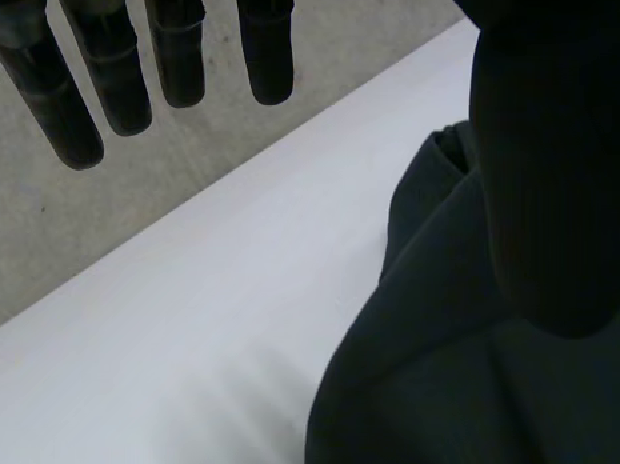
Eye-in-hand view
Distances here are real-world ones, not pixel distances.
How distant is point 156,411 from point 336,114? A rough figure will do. about 56cm
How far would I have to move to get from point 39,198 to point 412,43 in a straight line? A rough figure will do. about 65cm
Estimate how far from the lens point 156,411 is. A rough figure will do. about 36cm
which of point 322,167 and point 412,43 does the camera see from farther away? point 412,43
